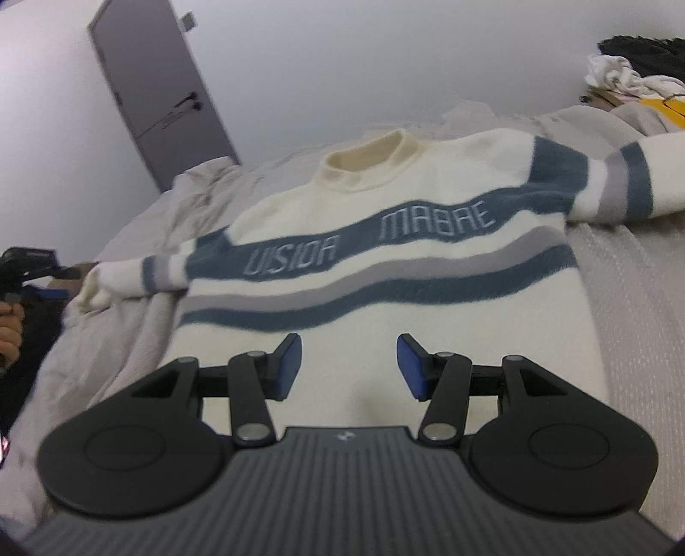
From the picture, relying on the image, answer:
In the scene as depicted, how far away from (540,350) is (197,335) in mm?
315

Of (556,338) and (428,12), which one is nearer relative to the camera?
(556,338)

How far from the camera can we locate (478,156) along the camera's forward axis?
408 mm

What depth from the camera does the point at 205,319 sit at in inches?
12.79

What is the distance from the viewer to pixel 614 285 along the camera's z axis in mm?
200

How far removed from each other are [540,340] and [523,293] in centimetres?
4.6

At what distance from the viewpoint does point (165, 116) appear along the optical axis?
1.509 m

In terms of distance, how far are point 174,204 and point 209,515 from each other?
867 mm

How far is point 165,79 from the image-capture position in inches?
52.46

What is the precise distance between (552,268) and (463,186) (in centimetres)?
18.3

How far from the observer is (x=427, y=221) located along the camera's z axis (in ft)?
1.098

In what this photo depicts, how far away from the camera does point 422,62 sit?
0.898 m

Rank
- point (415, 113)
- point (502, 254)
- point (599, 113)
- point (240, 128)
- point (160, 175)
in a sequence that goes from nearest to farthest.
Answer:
point (502, 254)
point (599, 113)
point (415, 113)
point (240, 128)
point (160, 175)

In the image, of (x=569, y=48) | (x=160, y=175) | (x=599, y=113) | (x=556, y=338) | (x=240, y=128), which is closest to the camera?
(x=556, y=338)

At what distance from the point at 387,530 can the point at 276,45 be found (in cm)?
142.5

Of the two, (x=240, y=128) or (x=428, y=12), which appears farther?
(x=240, y=128)

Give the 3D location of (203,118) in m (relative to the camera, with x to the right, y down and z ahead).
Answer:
(-0.790, -0.814, 1.443)

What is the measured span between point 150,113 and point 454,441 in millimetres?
2180

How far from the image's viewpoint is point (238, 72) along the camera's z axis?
118.8 cm

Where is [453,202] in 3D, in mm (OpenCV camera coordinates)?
(118, -80, 352)

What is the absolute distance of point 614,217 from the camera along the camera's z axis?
0.241 metres

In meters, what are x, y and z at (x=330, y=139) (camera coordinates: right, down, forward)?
(-0.085, -0.550, 1.266)

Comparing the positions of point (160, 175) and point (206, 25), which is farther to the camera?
point (160, 175)
